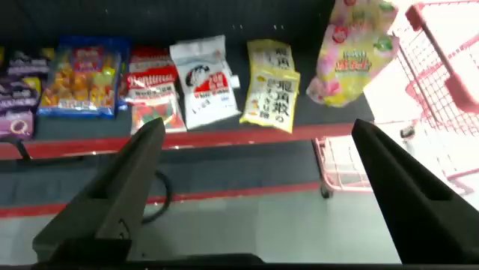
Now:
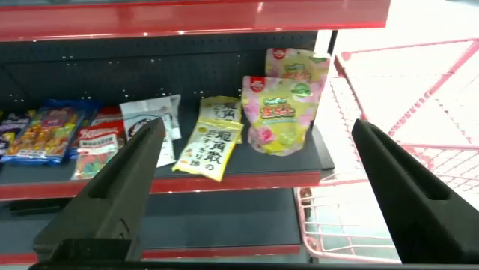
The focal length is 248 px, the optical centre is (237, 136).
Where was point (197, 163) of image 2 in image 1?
[267, 115]
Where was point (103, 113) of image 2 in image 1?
[139, 55]
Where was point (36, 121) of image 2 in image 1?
[63, 63]
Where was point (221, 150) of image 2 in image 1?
[286, 101]
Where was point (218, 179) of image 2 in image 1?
[290, 131]
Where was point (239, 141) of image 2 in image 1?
[298, 91]
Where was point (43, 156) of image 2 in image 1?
[92, 107]
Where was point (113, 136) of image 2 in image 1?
[171, 84]
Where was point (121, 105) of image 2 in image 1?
[170, 47]
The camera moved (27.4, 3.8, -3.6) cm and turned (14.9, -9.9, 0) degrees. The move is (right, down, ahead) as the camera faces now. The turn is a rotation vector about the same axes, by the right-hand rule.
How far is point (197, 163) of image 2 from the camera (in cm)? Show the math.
Match in image 1: (267, 115)
Lens distortion: small
Corrected for the turn = (267, 115) rotated by (-14.9, 9.9, 0) degrees = (313, 181)
Shift in x = 313 − 197 = 116 px
Pixels from centre = 313 − 237 = 76 px
Depth = (focal length × move right − pixels from centre × move ahead) / shift = (248 × 27.4 − 76 × (-3.6)) / 116 = (6795.2 − (-273.6)) / 116 = 7068.8 / 116 = 60.9 cm
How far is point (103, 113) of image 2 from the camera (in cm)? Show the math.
Match in image 1: (139, 55)
Lens distortion: small
Corrected for the turn = (139, 55) rotated by (-14.9, 9.9, 0) degrees = (189, 125)
Shift in x = 189 − 103 = 86 px
Pixels from centre = 189 − 237 = -48 px
Depth = (focal length × move right − pixels from centre × move ahead) / shift = (248 × 27.4 − (-48) × (-3.6)) / 86 = (6795.2 − 172.8) / 86 = 6622.4 / 86 = 77.0 cm
